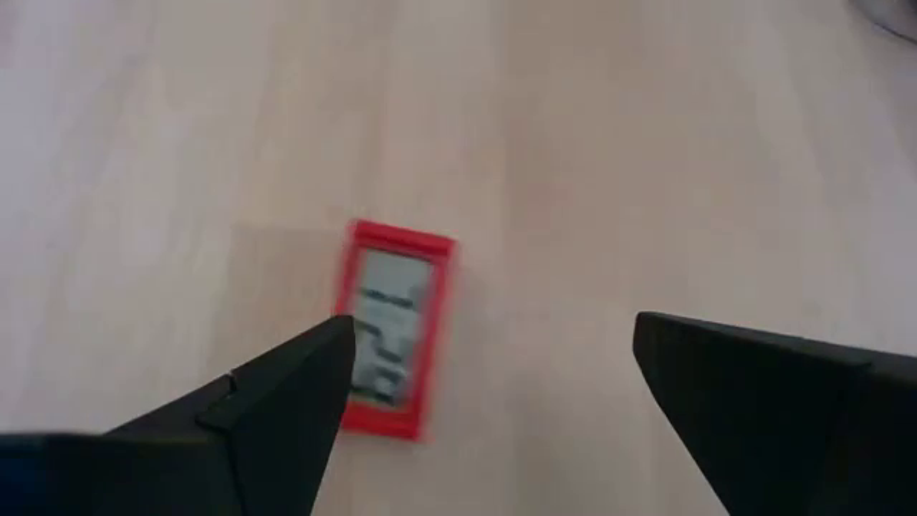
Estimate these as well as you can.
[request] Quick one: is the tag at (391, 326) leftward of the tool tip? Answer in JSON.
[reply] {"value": true}
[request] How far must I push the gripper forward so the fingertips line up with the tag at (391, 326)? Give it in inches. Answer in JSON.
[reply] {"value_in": 1.1}
